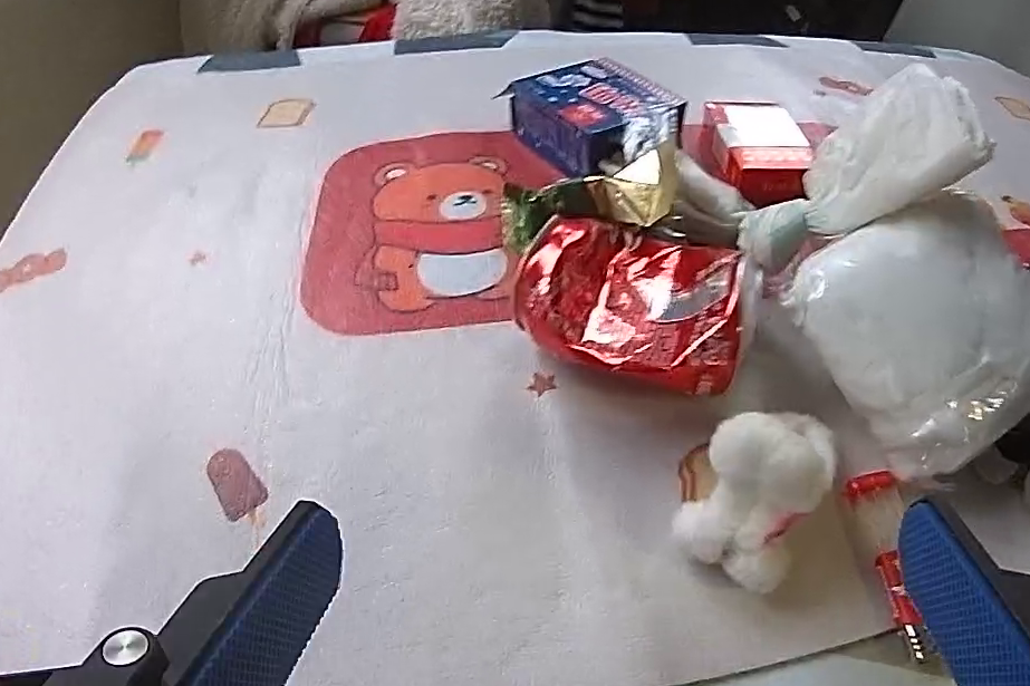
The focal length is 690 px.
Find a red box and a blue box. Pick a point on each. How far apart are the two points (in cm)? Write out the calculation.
Red box: at (758, 145), depth ≈ 41.5 cm
Blue box: at (590, 115), depth ≈ 39.5 cm
Gap across the image ≈ 10.5 cm
Depth gap = 41.5 − 39.5 = 2.0 cm
Total distance = √(gap across the image² + depth gap²) = √(10.5² + 2.0²) = 10.7 cm
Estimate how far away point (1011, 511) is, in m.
0.26
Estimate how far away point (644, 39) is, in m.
0.60
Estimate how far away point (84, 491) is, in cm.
22.9
